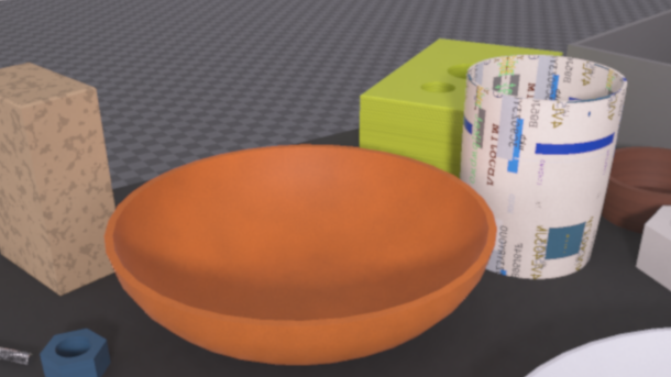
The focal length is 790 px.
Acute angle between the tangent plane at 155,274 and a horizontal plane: 45 deg
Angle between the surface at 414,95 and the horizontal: 0 deg
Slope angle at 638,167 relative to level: 82 deg
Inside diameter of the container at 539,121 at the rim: 6 cm
